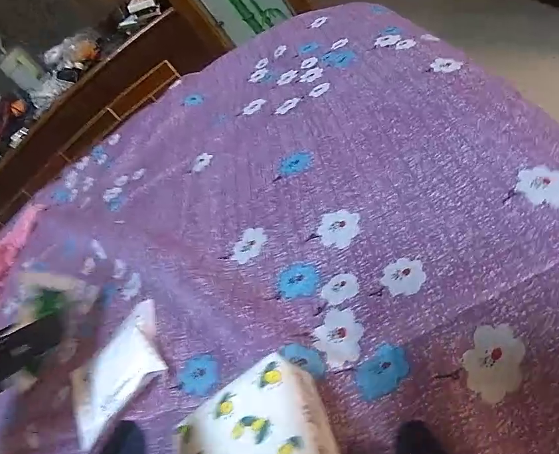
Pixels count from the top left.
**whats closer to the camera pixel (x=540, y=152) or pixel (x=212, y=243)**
Of pixel (x=540, y=152) and pixel (x=212, y=243), the shallower in depth is pixel (x=540, y=152).

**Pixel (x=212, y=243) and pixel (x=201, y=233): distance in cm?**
The estimated distance from pixel (x=201, y=233) to pixel (x=212, y=243) is 1.8 cm.

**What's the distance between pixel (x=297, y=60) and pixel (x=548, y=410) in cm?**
The distance from pixel (x=297, y=60) to pixel (x=548, y=410) is 37.9 cm.

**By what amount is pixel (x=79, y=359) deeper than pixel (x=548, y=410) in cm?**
Along the optical axis, pixel (x=79, y=359) is offset behind pixel (x=548, y=410) by 15.3 cm.

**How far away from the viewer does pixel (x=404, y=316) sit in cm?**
The z-distance from the camera to pixel (x=404, y=316) is 14.4 cm.

